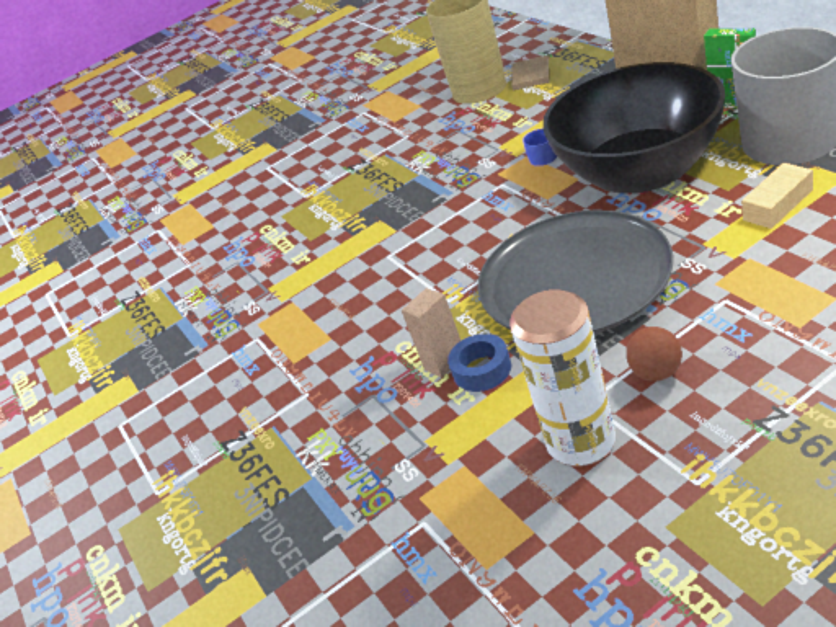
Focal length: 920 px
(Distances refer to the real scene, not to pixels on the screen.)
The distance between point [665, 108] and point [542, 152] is 137 mm.
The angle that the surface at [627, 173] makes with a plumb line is 25°.
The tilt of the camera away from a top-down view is 52°.
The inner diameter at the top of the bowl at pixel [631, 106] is 170 mm.
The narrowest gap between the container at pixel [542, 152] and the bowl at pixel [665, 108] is 19 mm.
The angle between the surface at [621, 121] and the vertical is 37°.
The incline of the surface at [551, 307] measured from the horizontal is 0°.
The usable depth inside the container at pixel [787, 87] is 89 mm.
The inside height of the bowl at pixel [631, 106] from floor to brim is 60 mm.
